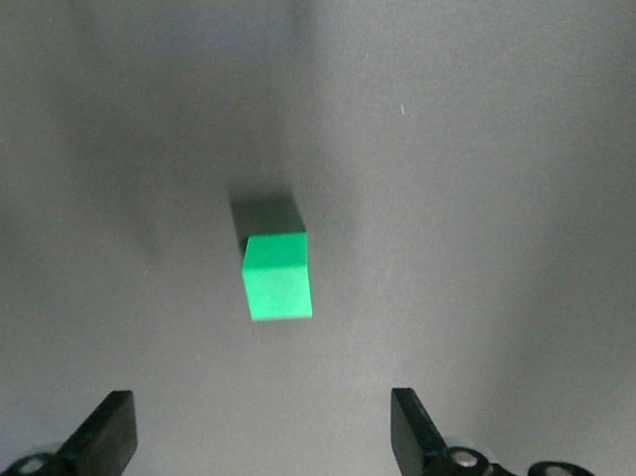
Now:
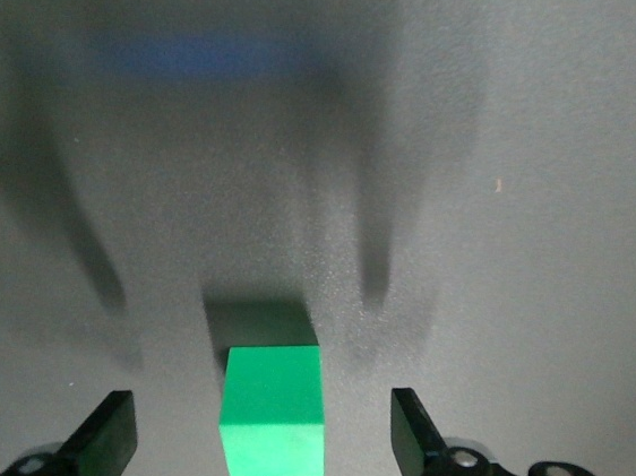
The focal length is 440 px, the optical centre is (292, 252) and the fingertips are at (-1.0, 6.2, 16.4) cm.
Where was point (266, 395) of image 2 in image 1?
[272, 256]
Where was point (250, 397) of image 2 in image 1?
[261, 258]
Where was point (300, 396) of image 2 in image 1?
[293, 256]
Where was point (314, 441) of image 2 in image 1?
[303, 282]
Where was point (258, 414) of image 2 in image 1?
[267, 263]
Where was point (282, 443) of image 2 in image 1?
[283, 284]
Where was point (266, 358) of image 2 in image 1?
[272, 240]
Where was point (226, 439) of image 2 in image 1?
[247, 283]
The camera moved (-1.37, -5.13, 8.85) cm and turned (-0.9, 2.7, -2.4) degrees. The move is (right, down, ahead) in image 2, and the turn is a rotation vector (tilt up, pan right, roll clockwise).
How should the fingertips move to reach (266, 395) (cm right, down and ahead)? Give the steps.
Same point in image 1: (272, 256)
Lens distortion: small
With the camera's turn undone = (272, 256) rotated by (0.9, -2.7, 2.4) degrees = (251, 248)
Disparity in y = 248 - 395 = -147 px
Pixels from centre = 248 - 252 = -4 px
Depth = (focal length × move down - pixels from centre × move ahead) / disparity = (440 × (-5.13) - (-4) × 8.85) / (-147) = (-2257.2 - (-35.4)) / (-147) = -2221.8 / (-147) = 15.1 cm
Right of the camera = (x - centre x) × depth / focal length = (266 - 292) × 15.1 / 440 = -0.9 cm
Down from the camera = (y - centre y) × depth / focal length = (395 - 252) × 15.1 / 440 = 4.9 cm
Offset = (right, down, depth) - fingertips = (-0.9, 4.9, 15.1) - (-1.0, 6.2, 16.4) = (0.1, -1.3, -1.3) cm
Would closing now pinch that exact spot? maybe
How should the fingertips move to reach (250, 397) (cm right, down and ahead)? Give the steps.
Same point in image 1: (261, 258)
Lens distortion: small
With the camera's turn undone = (261, 258) rotated by (0.9, -2.7, 2.4) degrees = (240, 249)
Disparity in y = 249 - 397 = -148 px
Pixels from centre = 249 - 252 = -3 px
Depth = (focal length × move down - pixels from centre × move ahead) / disparity = (440 × (-5.13) - (-3) × 8.85) / (-148) = (-2257.2 - (-26.55)) / (-148) = -2230.65 / (-148) = 15.1 cm
Right of the camera = (x - centre x) × depth / focal length = (250 - 292) × 15.1 / 440 = -1.4 cm
Down from the camera = (y - centre y) × depth / focal length = (397 - 252) × 15.1 / 440 = 5.0 cm
Offset = (right, down, depth) - fingertips = (-1.4, 5.0, 15.1) - (-1.0, 6.2, 16.4) = (-0.4, -1.2, -1.3) cm
Would closing now pinch that exact spot? maybe
